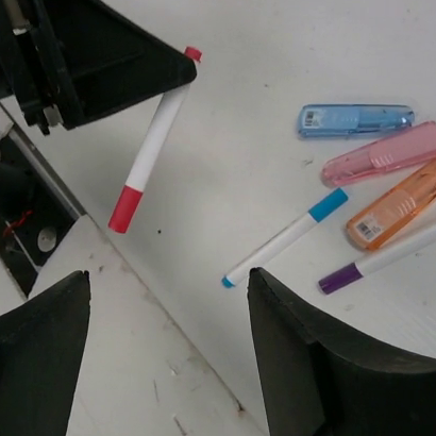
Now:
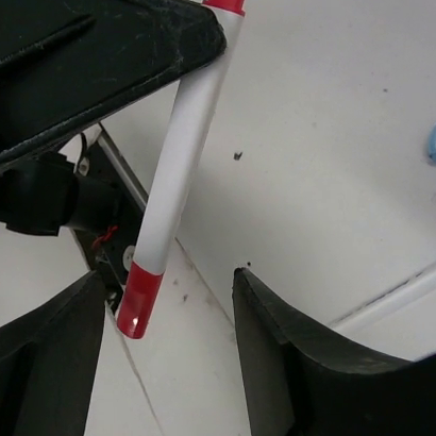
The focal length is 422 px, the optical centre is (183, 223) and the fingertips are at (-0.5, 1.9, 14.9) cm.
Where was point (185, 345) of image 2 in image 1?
[102, 311]
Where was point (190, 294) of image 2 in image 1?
[106, 264]
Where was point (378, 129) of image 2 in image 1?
[261, 114]
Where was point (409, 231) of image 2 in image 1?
[286, 190]
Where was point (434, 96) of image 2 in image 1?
[300, 89]
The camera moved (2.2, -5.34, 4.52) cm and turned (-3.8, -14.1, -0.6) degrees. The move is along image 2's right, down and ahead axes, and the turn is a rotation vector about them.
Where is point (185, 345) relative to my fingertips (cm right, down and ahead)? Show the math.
Same point in image 1: (102, 311)
Lens distortion: small
Corrected for the turn = (102, 311) rotated by (3.8, 14.1, 0.6) degrees = (206, 281)
Parallax in y = 281 - 345 = -64 px
Pixels from centre = 281 - 223 = 58 px
Depth = (focal length · move down - pixels from centre · move ahead) / parallax = (422 · (-5.34) - 58 · 4.52) / (-64) = (-2253.48 - 262.16) / (-64) = -2515.64 / (-64) = 39.3 cm
Right of the camera = (x - centre x) · depth / focal length = (185 - 183) · 39.3 / 422 = 0.2 cm
Down from the camera = (y - centre y) · depth / focal length = (345 - 223) · 39.3 / 422 = 11.4 cm
From the fingertips = (right, down, depth) - fingertips = (0.2, 11.4, 39.3) - (-0.5, 1.9, 14.9) = (0.7, 9.5, 24.4) cm
Between the fingers? no
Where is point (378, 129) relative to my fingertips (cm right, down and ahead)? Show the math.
Same point in image 1: (261, 114)
Lens distortion: small
Corrected for the turn = (261, 114) rotated by (3.8, 14.1, 0.6) degrees = (380, 75)
Parallax in y = 75 - 129 = -54 px
Pixels from centre = 75 - 223 = -148 px
Depth = (focal length · move down - pixels from centre · move ahead) / parallax = (422 · (-5.34) - (-148) · 4.52) / (-54) = (-2253.48 - (-668.96)) / (-54) = -1584.52 / (-54) = 29.3 cm
Right of the camera = (x - centre x) · depth / focal length = (378 - 183) · 29.3 / 422 = 13.5 cm
Down from the camera = (y - centre y) · depth / focal length = (129 - 223) · 29.3 / 422 = -6.5 cm
From the fingertips = (right, down, depth) - fingertips = (13.5, -6.5, 29.3) - (-0.5, 1.9, 14.9) = (14.0, -8.4, 14.4) cm
Between the fingers? no
